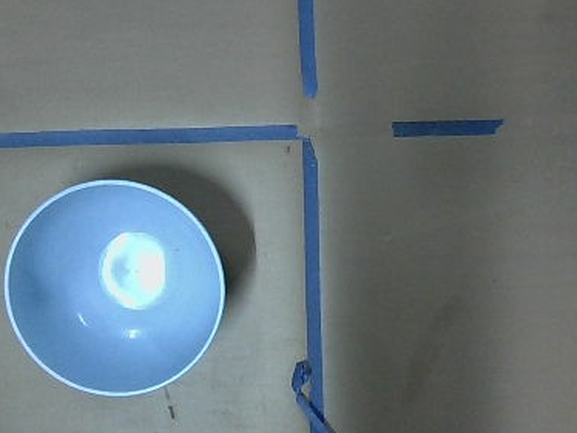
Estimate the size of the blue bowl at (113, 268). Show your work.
Physical size ≈ 13.6 cm
Edge pixels: (5, 288), (224, 288)
Size in pixels = 224 − 5 = 219 px
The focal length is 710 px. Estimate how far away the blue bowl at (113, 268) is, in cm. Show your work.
Depth = focal length × physical size / size in pixels = 710 × 13.6 / 219 = 44.1 cm
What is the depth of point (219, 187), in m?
0.477
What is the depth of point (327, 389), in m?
0.494
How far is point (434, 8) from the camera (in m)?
0.461
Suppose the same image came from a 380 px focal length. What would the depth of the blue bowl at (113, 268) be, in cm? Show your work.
Depth = focal length × physical size / size in pixels = 380 × 13.6 / 219 = 23.6 cm
